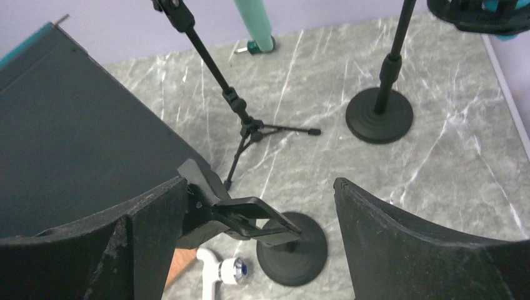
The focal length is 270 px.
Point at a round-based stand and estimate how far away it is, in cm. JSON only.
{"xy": [291, 262], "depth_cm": 40.2}
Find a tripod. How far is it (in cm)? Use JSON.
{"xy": [177, 12], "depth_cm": 25.2}
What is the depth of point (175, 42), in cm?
64.2
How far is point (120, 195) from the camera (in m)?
0.41
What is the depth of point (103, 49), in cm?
67.2
